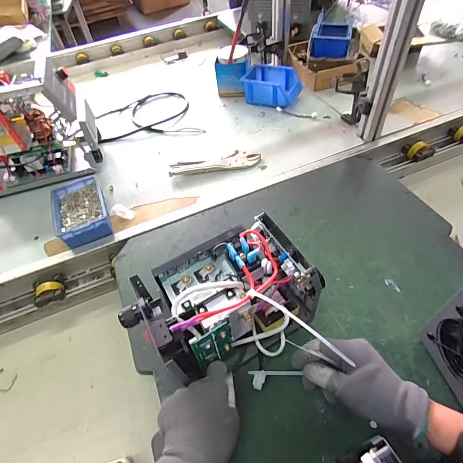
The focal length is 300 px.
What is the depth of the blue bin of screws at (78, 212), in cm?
63.5
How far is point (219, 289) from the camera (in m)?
0.346
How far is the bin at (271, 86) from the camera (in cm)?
87.2
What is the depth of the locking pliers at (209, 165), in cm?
72.1
